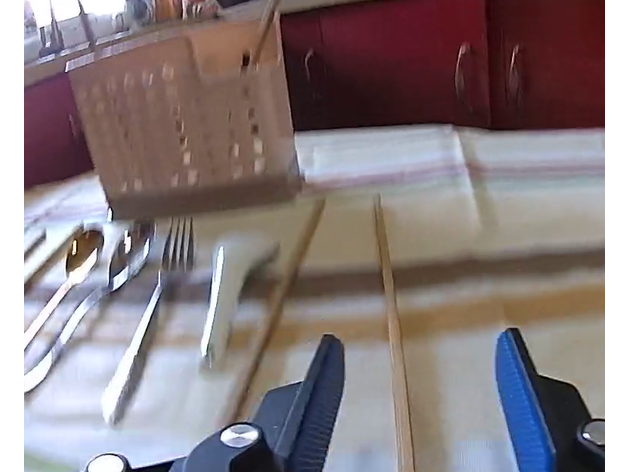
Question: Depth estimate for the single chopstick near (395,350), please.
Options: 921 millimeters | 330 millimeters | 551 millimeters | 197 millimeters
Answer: 197 millimeters

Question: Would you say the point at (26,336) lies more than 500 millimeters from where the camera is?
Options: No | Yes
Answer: No

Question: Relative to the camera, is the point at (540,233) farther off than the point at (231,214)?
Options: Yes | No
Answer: No

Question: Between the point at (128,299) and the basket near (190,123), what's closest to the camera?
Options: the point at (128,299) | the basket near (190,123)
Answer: the point at (128,299)

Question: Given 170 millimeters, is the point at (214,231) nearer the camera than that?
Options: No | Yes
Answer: No

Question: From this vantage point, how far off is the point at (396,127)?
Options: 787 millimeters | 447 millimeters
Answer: 787 millimeters

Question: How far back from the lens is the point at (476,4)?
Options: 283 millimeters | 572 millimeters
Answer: 572 millimeters

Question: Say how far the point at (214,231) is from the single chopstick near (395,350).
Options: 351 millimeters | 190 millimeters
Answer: 190 millimeters

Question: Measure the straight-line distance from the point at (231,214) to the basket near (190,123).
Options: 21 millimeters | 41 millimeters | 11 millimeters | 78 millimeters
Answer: 78 millimeters

